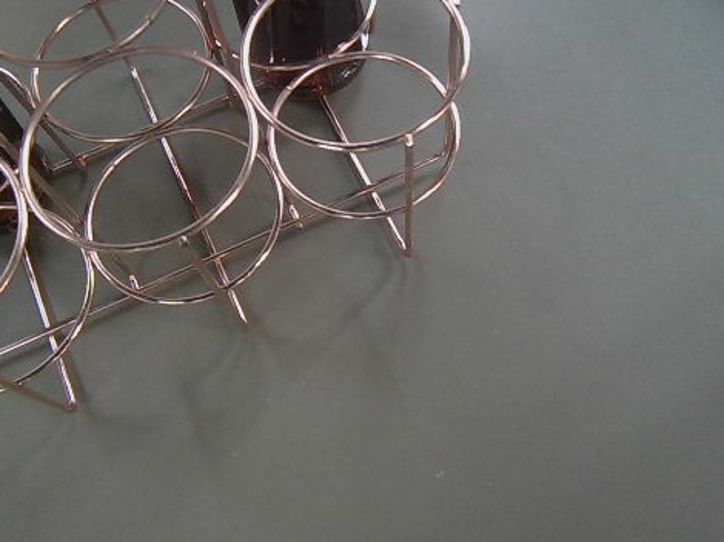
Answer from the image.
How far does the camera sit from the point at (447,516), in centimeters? 32.0 cm
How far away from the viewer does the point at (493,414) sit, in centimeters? 33.5 cm
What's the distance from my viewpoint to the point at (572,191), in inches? 14.7 in
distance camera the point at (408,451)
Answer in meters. 0.331 m
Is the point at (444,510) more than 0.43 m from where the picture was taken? No
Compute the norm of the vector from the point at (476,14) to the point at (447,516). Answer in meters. 0.281 m
